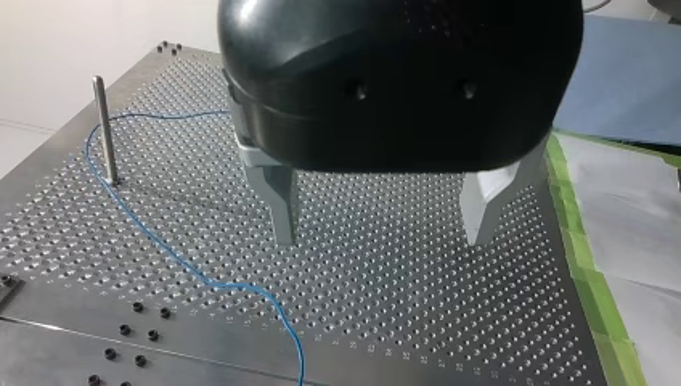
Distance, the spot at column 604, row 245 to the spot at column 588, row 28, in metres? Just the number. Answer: 0.799
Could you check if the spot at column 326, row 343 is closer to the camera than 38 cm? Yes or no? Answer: no
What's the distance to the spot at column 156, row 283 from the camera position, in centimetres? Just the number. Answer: 55.9
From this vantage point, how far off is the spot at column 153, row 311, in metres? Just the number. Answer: 0.530
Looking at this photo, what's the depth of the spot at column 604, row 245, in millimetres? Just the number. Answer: 767
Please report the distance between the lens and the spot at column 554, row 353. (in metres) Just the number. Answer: 0.581
